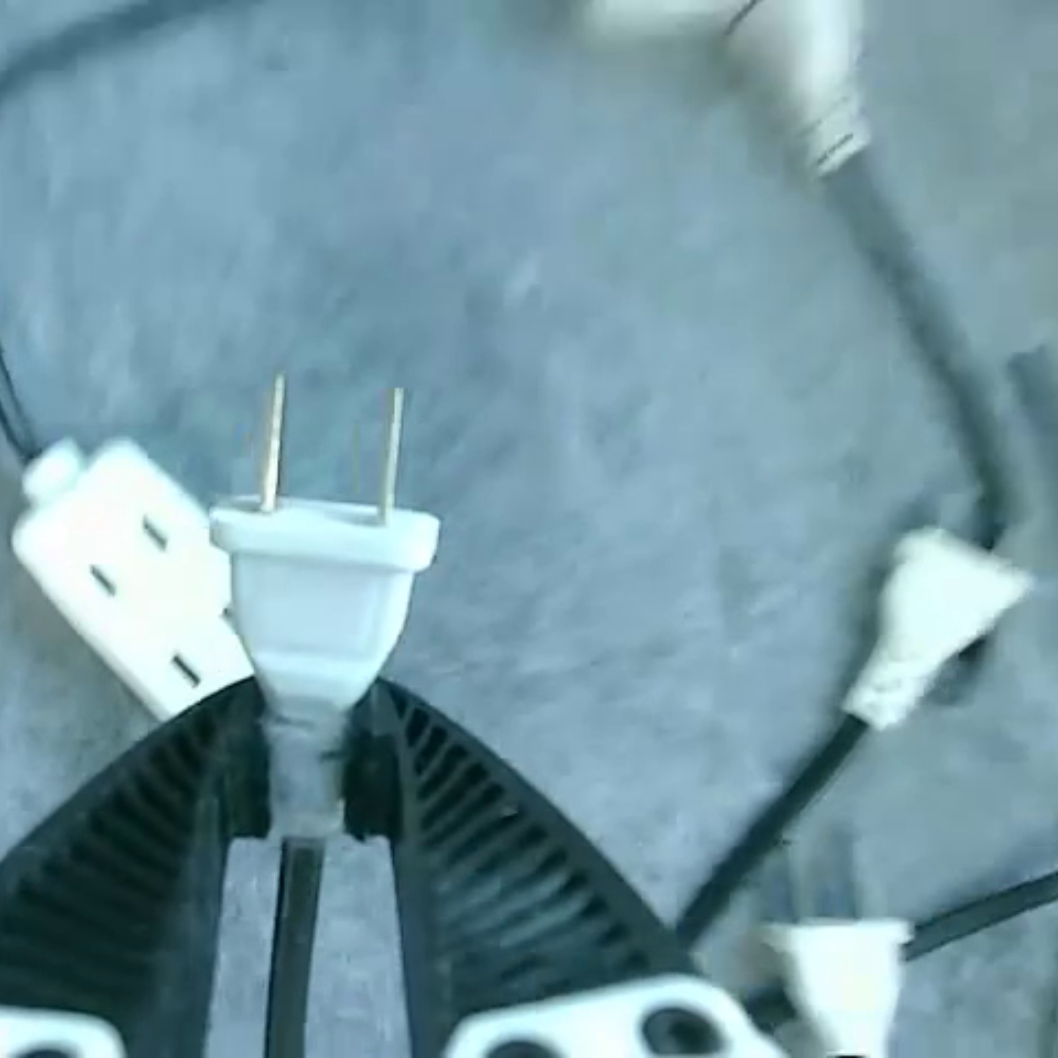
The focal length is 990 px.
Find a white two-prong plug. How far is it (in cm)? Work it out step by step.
Pixel: (948, 594)
Opposite edges: (853, 686), (981, 549)
Size in the image = √((981 − 853)² + (686 − 549)²) = 187 px
Physical size ≈ 3.8 cm
Distance = focal length × physical size ÷ size in the image = 990 × 3.8 ÷ 187 = 20.1 cm
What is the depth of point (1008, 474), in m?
0.218
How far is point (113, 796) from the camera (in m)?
0.103
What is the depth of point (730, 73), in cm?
22.3
